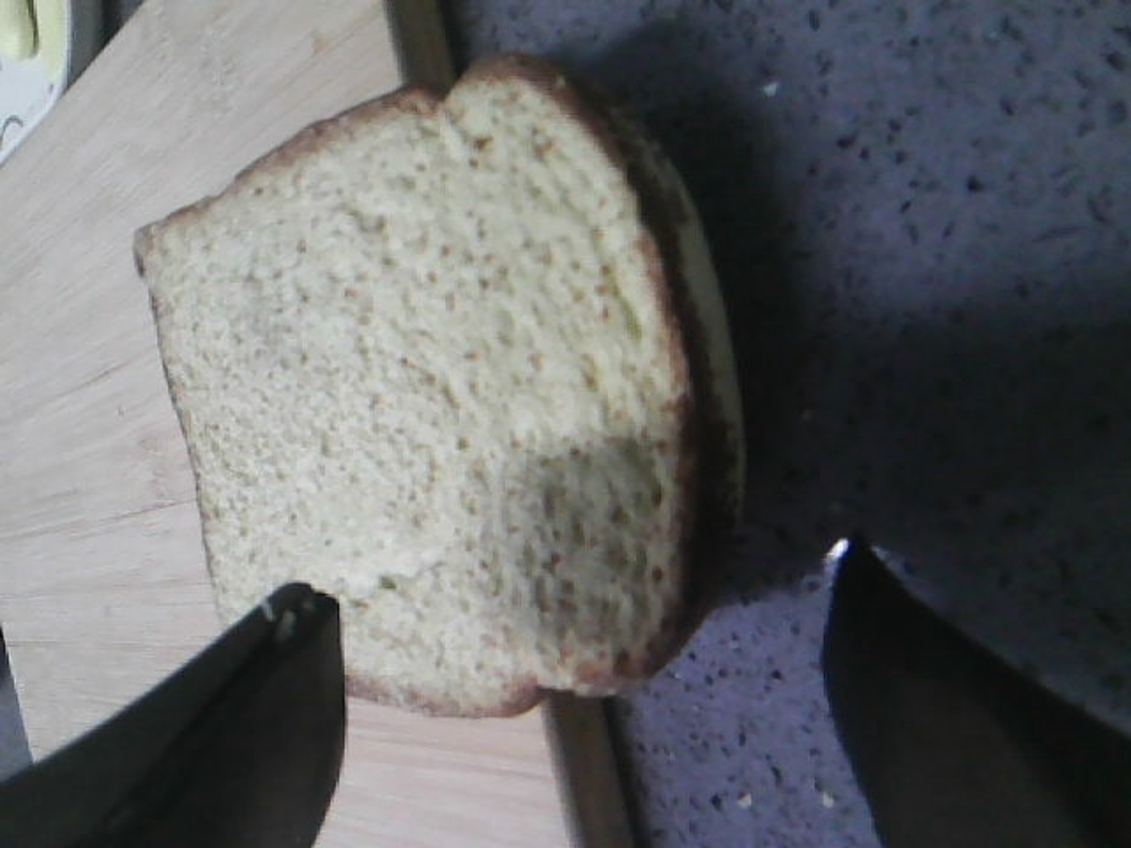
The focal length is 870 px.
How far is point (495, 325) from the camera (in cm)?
14.4
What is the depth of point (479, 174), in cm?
14.1
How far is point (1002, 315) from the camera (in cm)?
12.6
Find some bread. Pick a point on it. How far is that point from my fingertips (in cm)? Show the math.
Where the fingertips would meet: at (582, 642), depth ≈ 11.7 cm
Bread: at (442, 325), depth ≈ 15.1 cm
Forward = object depth - fingertip depth = 15.1 - 11.7 = 3.4 cm
Right of the fingertips ≈ -2.3 cm
Down from the fingertips ≈ -4.5 cm
Distance = √(forward² + right² + down²) = √(3.4² + (-2.3)² + (-4.5)²) = 6.1 cm
